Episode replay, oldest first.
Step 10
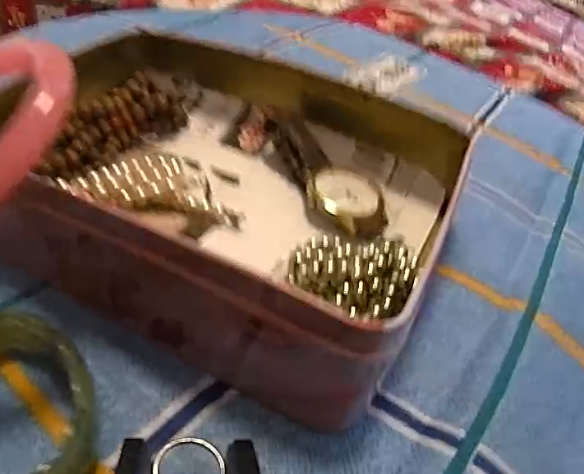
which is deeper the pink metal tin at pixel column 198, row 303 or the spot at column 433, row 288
Of the pink metal tin at pixel column 198, row 303 and the spot at column 433, row 288, the one sitting further away is the spot at column 433, row 288.
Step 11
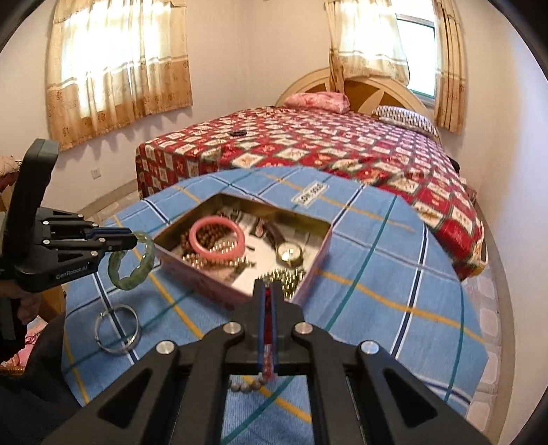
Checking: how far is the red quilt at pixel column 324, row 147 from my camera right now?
Looking through the camera, the red quilt at pixel column 324, row 147 is about 68.8 centimetres away.
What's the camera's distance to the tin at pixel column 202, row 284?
From the lens, the tin at pixel column 202, row 284 is about 21.6 centimetres away.
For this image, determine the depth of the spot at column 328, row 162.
The distance from the camera to the spot at column 328, row 162 is 56.4 centimetres.
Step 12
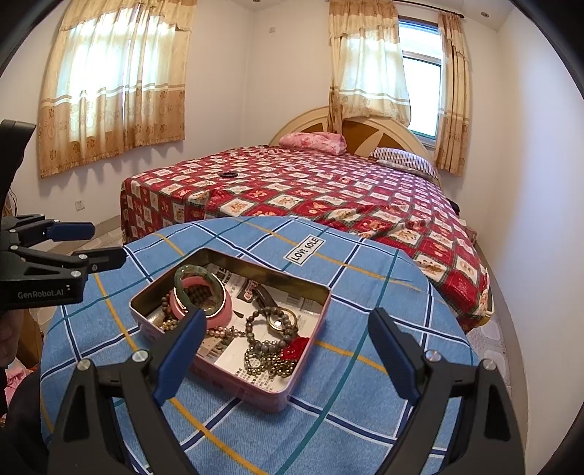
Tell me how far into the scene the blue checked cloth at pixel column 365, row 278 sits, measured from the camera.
The camera sees the blue checked cloth at pixel column 365, row 278 at a depth of 33.3 centimetres.
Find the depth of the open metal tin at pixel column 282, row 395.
Along the camera's viewing axis, the open metal tin at pixel column 282, row 395 is 14.5 centimetres out.
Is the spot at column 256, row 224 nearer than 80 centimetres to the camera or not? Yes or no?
Yes.
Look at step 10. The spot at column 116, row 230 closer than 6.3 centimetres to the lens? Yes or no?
No.
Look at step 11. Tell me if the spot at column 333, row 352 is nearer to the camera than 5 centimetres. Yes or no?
No.
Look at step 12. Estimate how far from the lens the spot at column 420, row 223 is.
The camera sees the spot at column 420, row 223 at a depth of 55.4 centimetres.
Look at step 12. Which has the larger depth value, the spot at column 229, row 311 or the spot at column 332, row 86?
For the spot at column 229, row 311 versus the spot at column 332, row 86, the deeper object is the spot at column 332, row 86.
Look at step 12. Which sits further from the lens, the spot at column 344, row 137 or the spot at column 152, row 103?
Between the spot at column 152, row 103 and the spot at column 344, row 137, the greater distance from the camera belongs to the spot at column 344, row 137.
